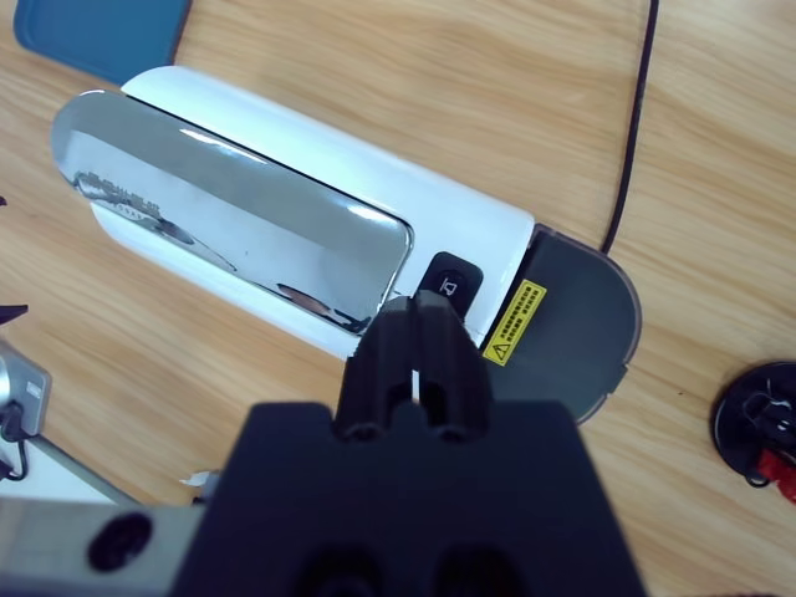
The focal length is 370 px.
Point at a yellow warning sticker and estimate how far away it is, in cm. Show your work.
Position in the image: (529, 295)
Opposite edges: (492, 361), (535, 284)
Size in the image = √((535 − 492)² + (361 − 284)²) = 88 px
Physical size ≈ 4.5 cm
Distance = focal length × physical size / size in the image = 370 × 4.5 / 88 = 18.9 cm
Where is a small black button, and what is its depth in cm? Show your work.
Position in the image: (452, 276)
Opposite edges: (427, 270), (474, 294)
Size in the image = √((474 − 427)² + (294 − 270)²) = 53 px
Physical size ≈ 2.0 cm
Distance = focal length × physical size / size in the image = 370 × 2.0 / 53 = 14.0 cm
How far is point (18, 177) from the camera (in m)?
0.441
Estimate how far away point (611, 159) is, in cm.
31.7
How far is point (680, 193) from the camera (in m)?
0.310
